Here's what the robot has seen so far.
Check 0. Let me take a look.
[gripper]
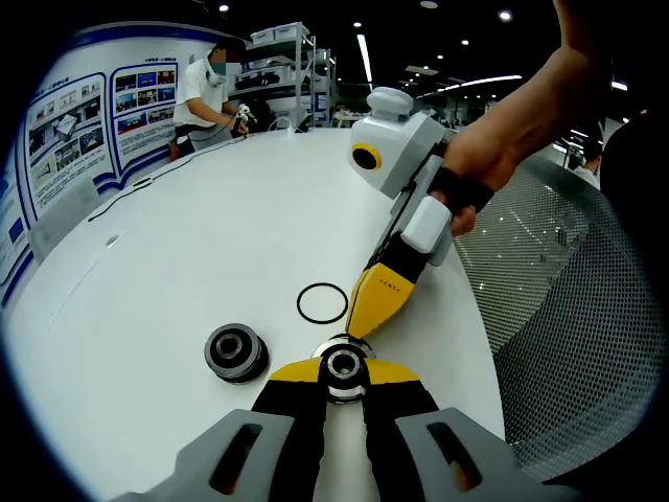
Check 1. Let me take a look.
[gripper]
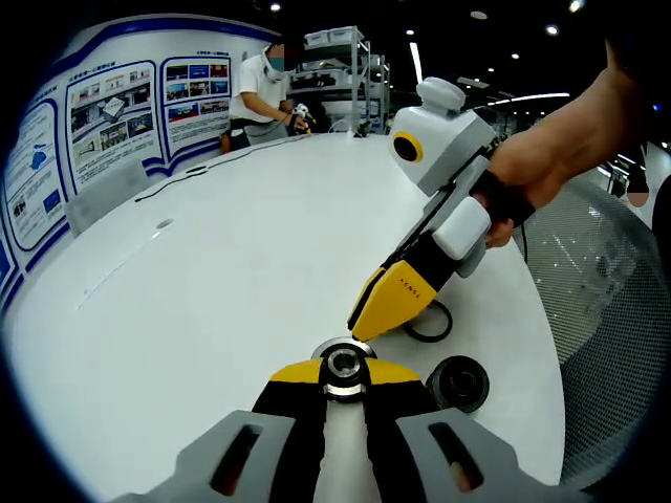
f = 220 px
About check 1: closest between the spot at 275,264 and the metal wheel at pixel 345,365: The metal wheel at pixel 345,365.
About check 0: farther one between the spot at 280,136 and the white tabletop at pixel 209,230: The spot at 280,136.
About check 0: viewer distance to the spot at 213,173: 54.1 centimetres.
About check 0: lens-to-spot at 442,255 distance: 14.3 centimetres.
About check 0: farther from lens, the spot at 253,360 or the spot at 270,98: The spot at 270,98.
